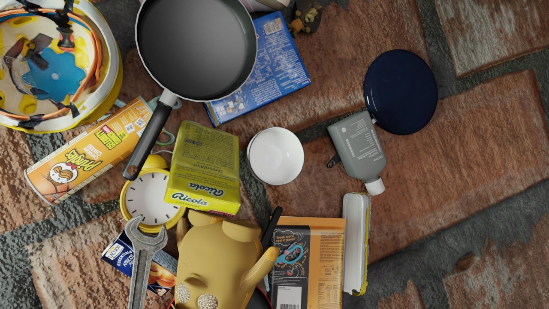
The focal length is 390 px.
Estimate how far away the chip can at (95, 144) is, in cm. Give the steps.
Opposite edges: (33, 189), (152, 111)
Physical size parallel to the image plane ≈ 23.9 cm
Size in pixels = √((152 − 33)² + (189 − 111)²) = 142 px
Distance from the camera = focal length × physical size ÷ size in pixels = 390 × 23.9 ÷ 142 = 65.6 cm
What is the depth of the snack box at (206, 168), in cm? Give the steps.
Opposite edges: (216, 129), (200, 210)
Physical size parallel to the image plane ≈ 14.7 cm
Size in pixels = √((216 − 200)² + (210 − 129)²) = 83 px
Distance from the camera = focal length × physical size ÷ size in pixels = 390 × 14.7 ÷ 83 = 69.1 cm
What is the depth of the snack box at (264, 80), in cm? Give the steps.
Opposite edges: (203, 105), (302, 60)
Physical size parallel to the image plane ≈ 20.9 cm
Size in pixels = √((302 − 203)² + (105 − 60)²) = 109 px
Distance from the camera = focal length × physical size ÷ size in pixels = 390 × 20.9 ÷ 109 = 74.8 cm
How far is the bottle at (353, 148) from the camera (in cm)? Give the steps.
Opposite edges: (368, 111), (368, 193)
Physical size parallel to the image plane ≈ 17.5 cm
Size in pixels = 193 − 111 = 82 px
Distance from the camera = focal length × physical size ÷ size in pixels = 390 × 17.5 ÷ 82 = 83.2 cm
